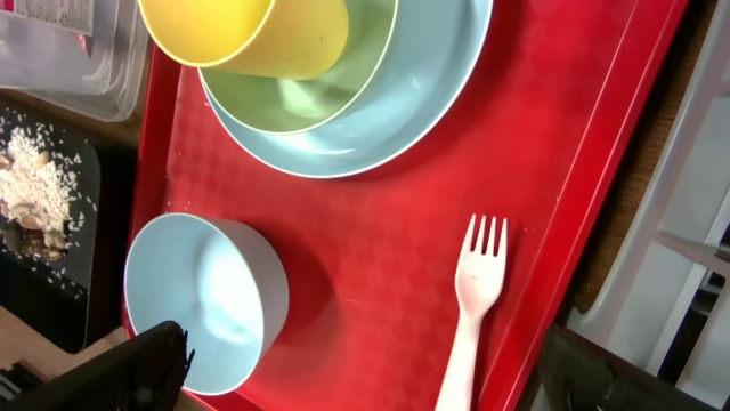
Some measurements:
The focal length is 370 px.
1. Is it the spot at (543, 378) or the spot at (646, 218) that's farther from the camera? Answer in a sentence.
Out of the spot at (543, 378) and the spot at (646, 218), the one further from the camera is the spot at (646, 218).
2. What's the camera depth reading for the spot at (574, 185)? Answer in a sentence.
The spot at (574, 185) has a depth from the camera of 18.3 centimeters.
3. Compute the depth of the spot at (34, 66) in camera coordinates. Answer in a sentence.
The depth of the spot at (34, 66) is 33.1 centimeters.
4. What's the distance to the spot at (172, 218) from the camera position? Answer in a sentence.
The spot at (172, 218) has a depth from the camera of 23.3 centimeters.
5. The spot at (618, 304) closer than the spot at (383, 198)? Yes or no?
yes
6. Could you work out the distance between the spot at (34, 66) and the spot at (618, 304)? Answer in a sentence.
The distance from the spot at (34, 66) to the spot at (618, 304) is 46.7 centimeters.
